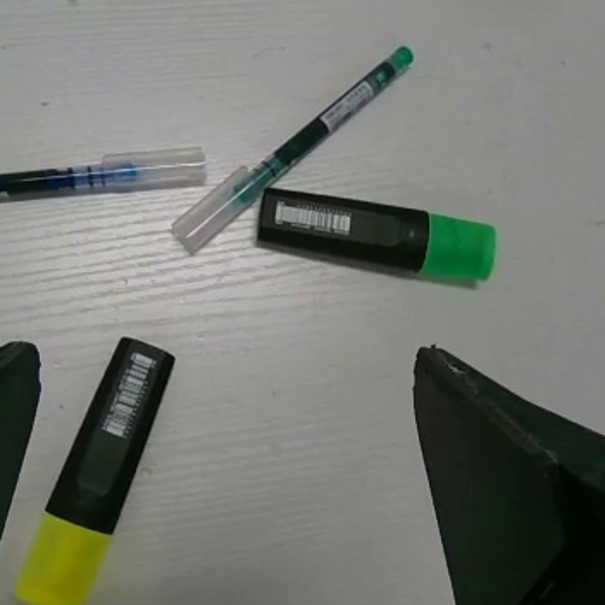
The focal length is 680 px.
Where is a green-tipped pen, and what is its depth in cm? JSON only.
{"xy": [304, 149], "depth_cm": 30.2}
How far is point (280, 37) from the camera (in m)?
0.316
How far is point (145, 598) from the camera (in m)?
0.266
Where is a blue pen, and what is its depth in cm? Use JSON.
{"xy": [28, 181], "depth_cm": 28.0}
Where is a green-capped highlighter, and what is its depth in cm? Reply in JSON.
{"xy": [376, 233], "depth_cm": 29.1}
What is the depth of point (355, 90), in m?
0.308
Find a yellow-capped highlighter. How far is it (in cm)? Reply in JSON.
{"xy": [97, 467], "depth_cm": 25.8}
